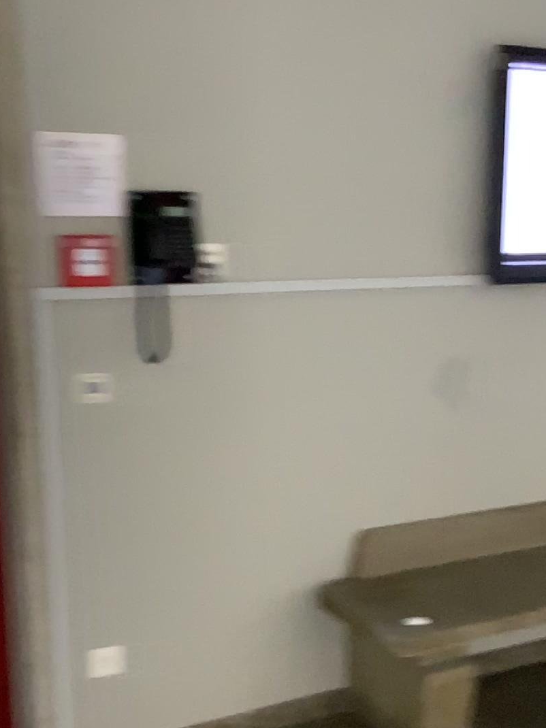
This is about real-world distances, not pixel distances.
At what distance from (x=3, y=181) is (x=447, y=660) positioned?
1.82 m

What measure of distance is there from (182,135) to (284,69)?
372 millimetres

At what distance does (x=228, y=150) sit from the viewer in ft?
10.5

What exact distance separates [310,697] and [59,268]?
1.58 metres

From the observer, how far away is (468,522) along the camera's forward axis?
373 centimetres

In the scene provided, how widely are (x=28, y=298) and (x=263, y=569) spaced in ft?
3.65

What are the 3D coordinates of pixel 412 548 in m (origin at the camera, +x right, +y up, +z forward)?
(0.46, -0.62, 3.59)

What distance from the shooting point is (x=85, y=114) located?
9.81 ft

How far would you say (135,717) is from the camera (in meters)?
3.26

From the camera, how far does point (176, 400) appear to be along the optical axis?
10.5ft

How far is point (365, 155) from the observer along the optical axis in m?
3.39

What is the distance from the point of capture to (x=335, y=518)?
3510 millimetres

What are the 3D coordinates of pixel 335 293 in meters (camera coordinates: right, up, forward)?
(0.19, 0.22, 3.40)

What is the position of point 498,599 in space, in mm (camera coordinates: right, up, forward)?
(704, -735, 3331)

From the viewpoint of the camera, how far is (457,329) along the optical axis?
3.64 meters

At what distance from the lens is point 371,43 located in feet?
11.0
